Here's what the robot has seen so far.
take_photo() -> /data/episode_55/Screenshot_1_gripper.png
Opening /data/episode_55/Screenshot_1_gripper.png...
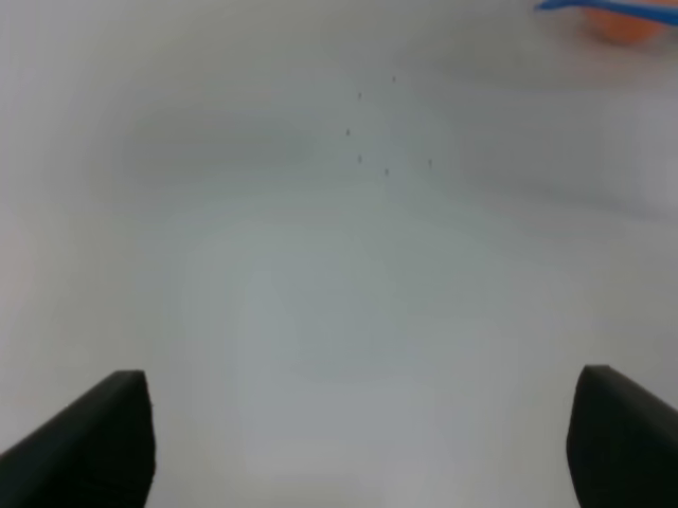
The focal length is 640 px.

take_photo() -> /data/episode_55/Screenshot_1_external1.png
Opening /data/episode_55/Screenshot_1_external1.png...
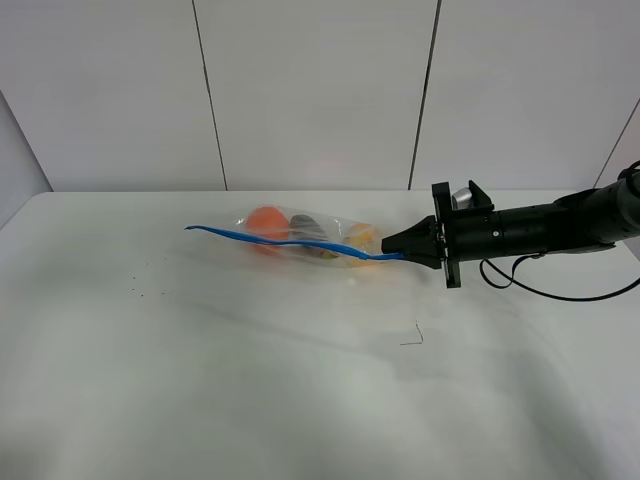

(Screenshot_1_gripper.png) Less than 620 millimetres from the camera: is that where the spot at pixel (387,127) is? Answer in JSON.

{"value": true}

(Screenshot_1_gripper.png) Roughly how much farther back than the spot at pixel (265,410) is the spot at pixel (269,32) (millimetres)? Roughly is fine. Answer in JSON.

{"value_mm": 103}

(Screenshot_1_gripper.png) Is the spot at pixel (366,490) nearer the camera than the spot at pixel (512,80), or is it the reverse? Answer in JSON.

{"value": "spot at pixel (366,490)"}

